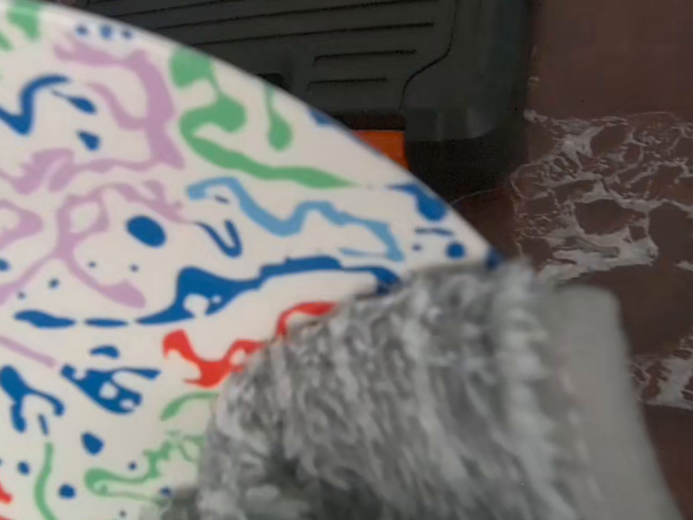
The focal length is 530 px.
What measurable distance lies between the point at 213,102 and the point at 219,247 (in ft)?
0.067

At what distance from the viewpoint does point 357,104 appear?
11.82 inches

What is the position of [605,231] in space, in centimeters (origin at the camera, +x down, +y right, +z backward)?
(-1.6, 13.9, -32.4)

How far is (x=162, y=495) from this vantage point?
9.6cm

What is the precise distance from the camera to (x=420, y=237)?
80mm

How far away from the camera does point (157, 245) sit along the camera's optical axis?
77mm

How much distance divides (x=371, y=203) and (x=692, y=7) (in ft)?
1.204

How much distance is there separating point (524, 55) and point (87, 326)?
0.290 metres

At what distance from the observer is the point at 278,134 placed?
0.231 ft

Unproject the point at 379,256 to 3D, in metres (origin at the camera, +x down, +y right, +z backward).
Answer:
(-0.001, 0.004, -0.080)

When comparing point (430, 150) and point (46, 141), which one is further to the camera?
point (430, 150)

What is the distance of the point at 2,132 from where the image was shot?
0.066 metres

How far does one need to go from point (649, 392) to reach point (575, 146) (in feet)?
0.440

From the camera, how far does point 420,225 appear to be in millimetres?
79

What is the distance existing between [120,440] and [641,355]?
279mm

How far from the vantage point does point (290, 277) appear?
81 mm

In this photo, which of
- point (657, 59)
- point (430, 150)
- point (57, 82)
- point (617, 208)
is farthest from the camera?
point (657, 59)

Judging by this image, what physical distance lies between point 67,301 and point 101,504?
0.041 meters

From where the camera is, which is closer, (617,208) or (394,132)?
(394,132)

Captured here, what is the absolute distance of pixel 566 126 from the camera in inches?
13.76

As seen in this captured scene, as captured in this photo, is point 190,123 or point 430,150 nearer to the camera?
point 190,123

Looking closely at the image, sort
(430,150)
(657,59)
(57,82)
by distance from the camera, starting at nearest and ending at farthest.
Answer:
(57,82)
(430,150)
(657,59)

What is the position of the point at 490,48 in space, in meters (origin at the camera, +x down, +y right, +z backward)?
(-0.104, 0.072, -0.290)
